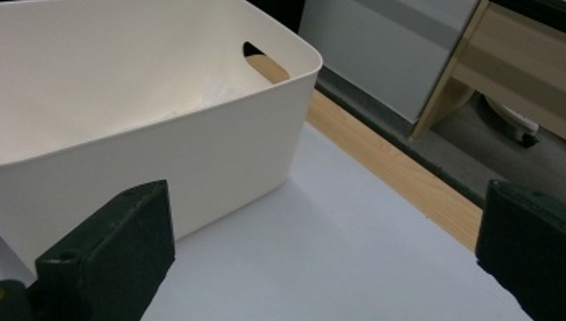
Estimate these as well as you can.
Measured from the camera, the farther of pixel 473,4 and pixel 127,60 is pixel 473,4.
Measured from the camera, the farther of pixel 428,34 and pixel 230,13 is pixel 428,34.
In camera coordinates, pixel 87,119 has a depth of 36.5 cm.
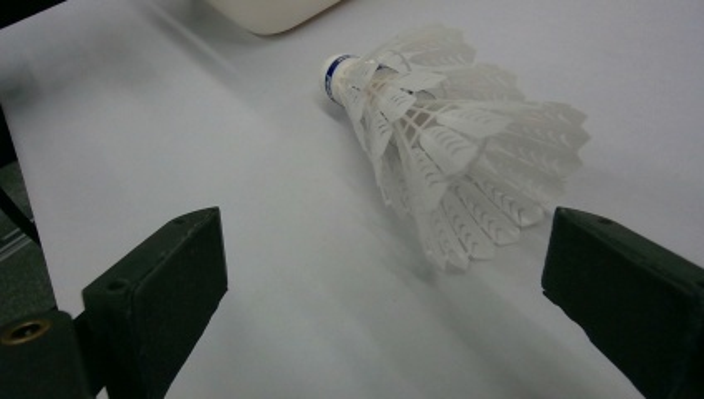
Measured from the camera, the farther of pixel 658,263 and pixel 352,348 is pixel 352,348.
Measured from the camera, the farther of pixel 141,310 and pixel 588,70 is pixel 588,70.
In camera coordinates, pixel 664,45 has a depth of 18.2 cm.
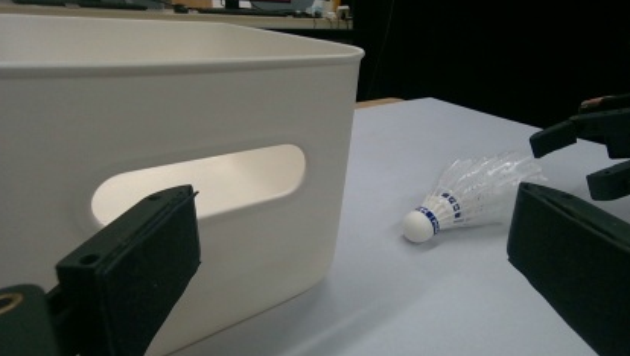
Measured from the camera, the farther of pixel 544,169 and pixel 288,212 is pixel 544,169.
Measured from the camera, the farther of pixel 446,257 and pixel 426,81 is pixel 426,81.
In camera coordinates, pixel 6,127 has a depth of 9.2 cm.
